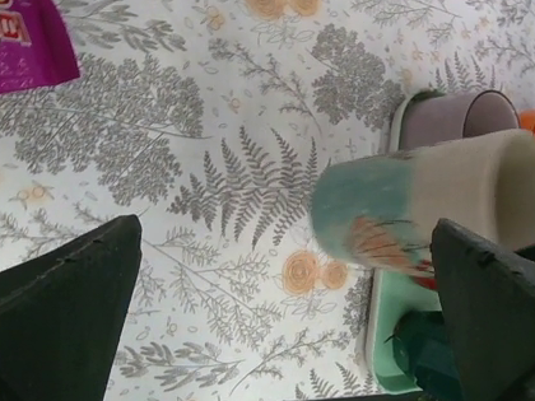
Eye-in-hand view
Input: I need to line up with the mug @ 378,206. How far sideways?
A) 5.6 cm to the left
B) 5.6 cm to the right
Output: B)
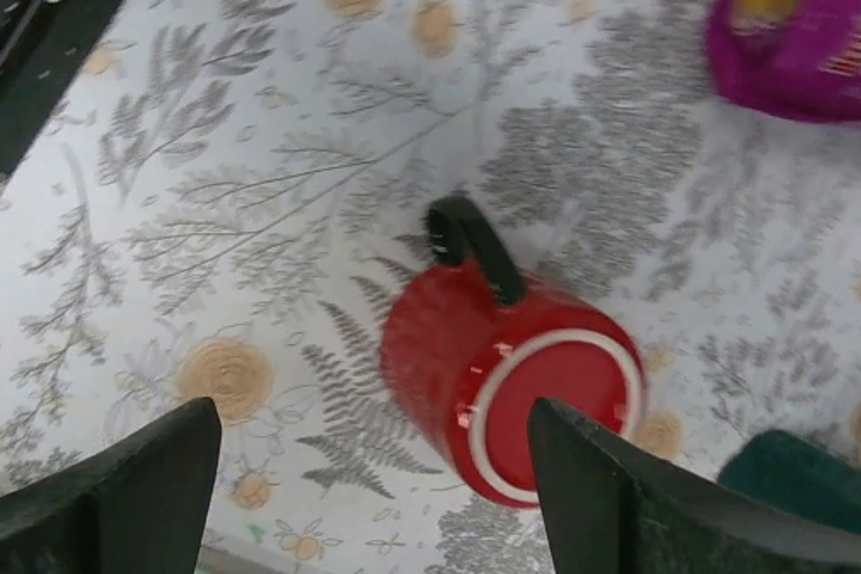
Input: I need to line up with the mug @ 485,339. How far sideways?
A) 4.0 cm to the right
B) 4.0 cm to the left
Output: A)
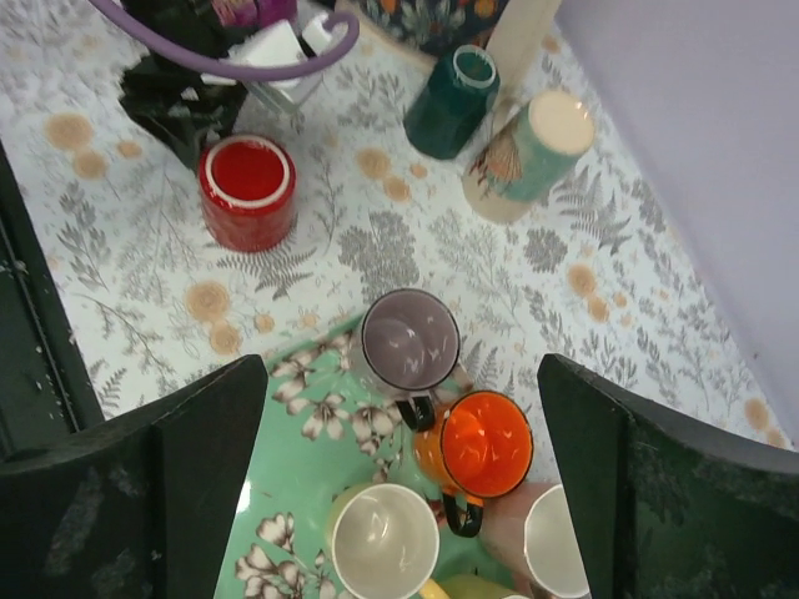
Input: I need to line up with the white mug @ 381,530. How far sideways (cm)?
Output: 1.9 cm to the left
